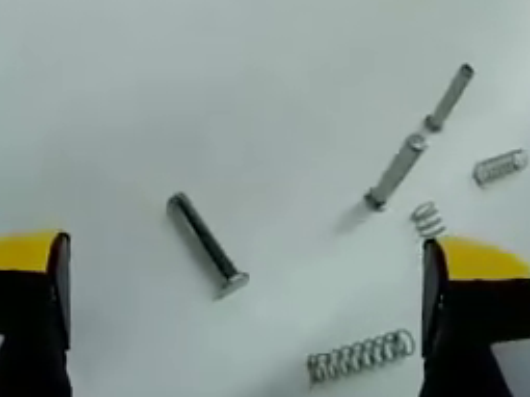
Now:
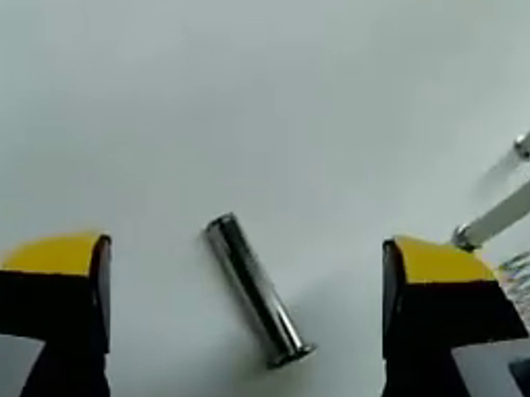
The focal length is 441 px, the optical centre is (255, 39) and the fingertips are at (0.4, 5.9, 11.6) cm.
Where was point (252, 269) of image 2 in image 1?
[203, 228]
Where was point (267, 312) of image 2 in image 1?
[218, 257]
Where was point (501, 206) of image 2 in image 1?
[392, 167]
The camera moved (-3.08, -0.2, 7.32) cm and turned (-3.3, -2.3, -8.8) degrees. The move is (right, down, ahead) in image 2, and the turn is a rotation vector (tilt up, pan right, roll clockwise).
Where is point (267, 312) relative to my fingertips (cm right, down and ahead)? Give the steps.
Same point in image 1: (218, 257)
Lens distortion: too large to triangulate
Depth ≈ 12.6 cm
Right of the camera ≈ 0.4 cm
Down from the camera ≈ 9.1 cm
From the fingertips = (right, down, depth) - fingertips = (0.4, 9.1, 12.6) - (0.4, 5.9, 11.6) = (0.0, 3.2, 1.0) cm
Would the fingertips close on that exact spot? no
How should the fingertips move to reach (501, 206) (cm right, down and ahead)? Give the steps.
Same point in image 1: (392, 167)
Lens distortion: too large to triangulate
Depth ≈ 15.5 cm
Right of the camera ≈ 10.4 cm
Down from the camera ≈ 7.0 cm
From the fingertips = (right, down, depth) - fingertips = (10.4, 7.0, 15.5) - (0.4, 5.9, 11.6) = (10.0, 1.1, 3.9) cm
Would the fingertips close on that exact spot? no
